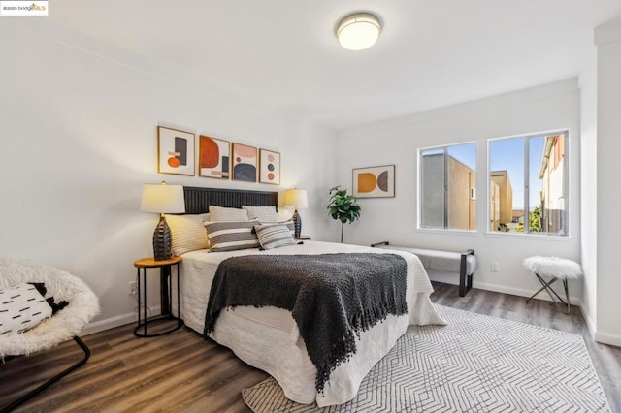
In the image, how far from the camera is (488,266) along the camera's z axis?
12.4 feet

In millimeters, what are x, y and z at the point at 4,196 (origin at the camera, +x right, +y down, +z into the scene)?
(-2275, -76, 2066)

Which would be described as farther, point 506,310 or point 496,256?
point 496,256

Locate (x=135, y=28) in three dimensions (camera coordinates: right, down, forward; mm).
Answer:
(-1452, -1476, 2305)

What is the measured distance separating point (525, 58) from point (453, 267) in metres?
2.42

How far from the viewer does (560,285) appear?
129 inches

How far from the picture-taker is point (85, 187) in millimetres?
2449

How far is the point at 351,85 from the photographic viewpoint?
338cm

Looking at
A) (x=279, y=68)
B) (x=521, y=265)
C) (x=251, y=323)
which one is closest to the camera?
(x=251, y=323)

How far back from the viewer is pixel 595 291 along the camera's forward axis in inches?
94.3

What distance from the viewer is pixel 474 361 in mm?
2020

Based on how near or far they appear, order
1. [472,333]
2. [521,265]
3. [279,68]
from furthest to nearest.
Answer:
[521,265]
[279,68]
[472,333]

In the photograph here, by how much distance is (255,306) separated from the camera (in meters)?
1.91

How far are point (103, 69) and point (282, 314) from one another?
2.72m

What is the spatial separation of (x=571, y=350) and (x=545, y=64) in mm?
2715

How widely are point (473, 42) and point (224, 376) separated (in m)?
3.35

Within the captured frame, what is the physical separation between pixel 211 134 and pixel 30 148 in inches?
63.3

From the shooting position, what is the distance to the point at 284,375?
1.68m

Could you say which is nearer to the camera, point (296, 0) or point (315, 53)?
point (296, 0)

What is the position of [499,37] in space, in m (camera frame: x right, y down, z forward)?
(1.63, -1.46, 2.40)

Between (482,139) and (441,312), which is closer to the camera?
(441,312)

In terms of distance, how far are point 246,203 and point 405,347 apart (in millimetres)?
2462

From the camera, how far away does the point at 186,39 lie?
244cm
